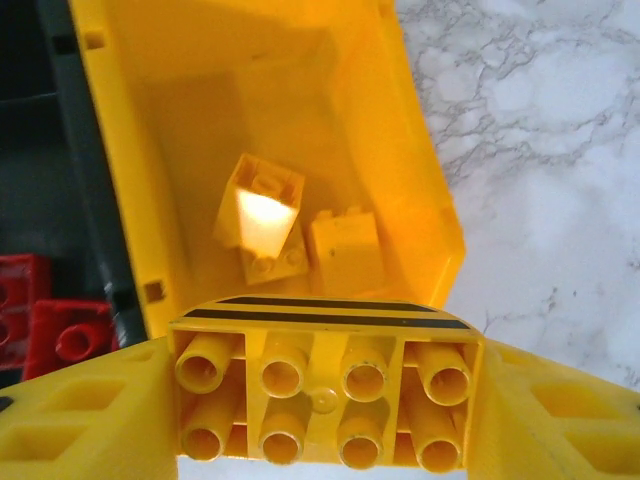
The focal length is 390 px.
please estimate depth for the yellow bin @ (426, 210)
(in cm) 16.2 centimetres.
How far from the held yellow brick @ (325, 386) is the yellow bin @ (426, 210)? (in cm) 10.1 centimetres.
Give the depth of the held yellow brick @ (325, 386) relative to the camera. (in cm) 8.1 centimetres.
How far does the point at (456, 458) sit from the point at (588, 351)? (in cm) 23.1 centimetres.
What's the length of the vector from the point at (424, 97) to the point at (405, 256)? (in cm) 12.0 centimetres.
Estimate depth: the point at (88, 351). (in cm) 15.5 centimetres.
In this picture, how far from the camera is the point at (132, 24)? (in cm) 16.0 centimetres.
Which has the larger distance to the camera, the point at (405, 256) or the point at (588, 351)? The point at (588, 351).
